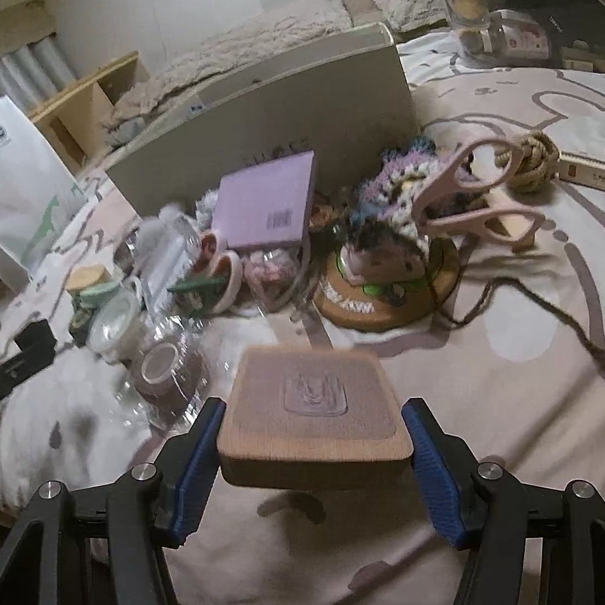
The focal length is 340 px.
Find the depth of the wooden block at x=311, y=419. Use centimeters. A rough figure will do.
That's 10 centimeters.
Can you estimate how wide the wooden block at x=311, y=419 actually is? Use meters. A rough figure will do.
About 0.06 meters across.
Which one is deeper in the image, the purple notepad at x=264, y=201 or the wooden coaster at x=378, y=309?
I'd go with the purple notepad.
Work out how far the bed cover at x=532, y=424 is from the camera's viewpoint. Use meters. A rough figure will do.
Looks like 0.12 meters.
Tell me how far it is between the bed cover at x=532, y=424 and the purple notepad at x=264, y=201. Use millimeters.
Around 213 millimeters, point to point.
